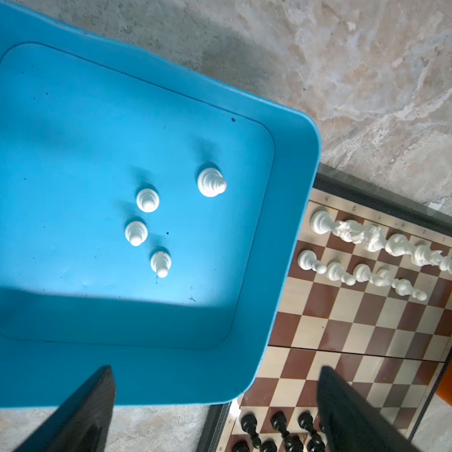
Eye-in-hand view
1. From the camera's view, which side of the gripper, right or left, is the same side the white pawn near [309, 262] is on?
Right.
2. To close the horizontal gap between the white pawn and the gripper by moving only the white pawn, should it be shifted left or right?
Left.
